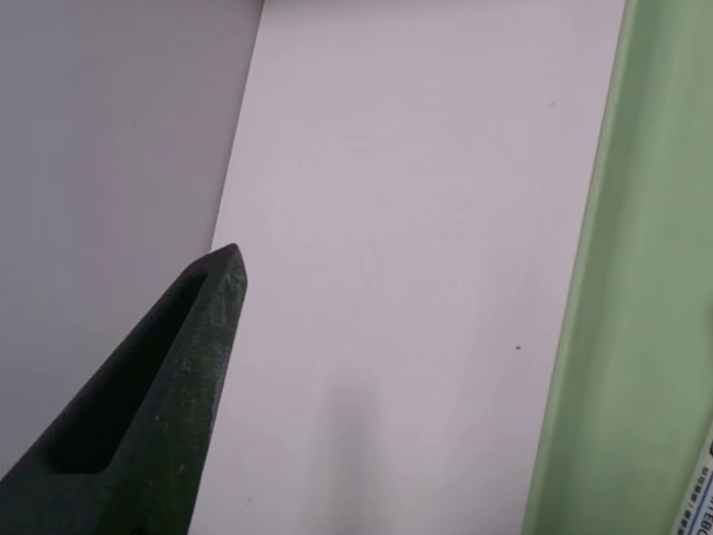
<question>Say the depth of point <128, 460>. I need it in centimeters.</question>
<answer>It's 7.7 centimeters away.</answer>
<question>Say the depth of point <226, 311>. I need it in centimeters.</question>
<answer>It's 11.5 centimeters away.</answer>
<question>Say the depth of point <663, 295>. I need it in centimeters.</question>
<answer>It's 13.7 centimeters away.</answer>
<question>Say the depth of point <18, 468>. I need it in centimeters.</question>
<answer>It's 7.8 centimeters away.</answer>
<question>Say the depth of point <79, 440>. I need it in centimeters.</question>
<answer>It's 8.4 centimeters away.</answer>
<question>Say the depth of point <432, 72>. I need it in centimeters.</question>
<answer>It's 19.9 centimeters away.</answer>
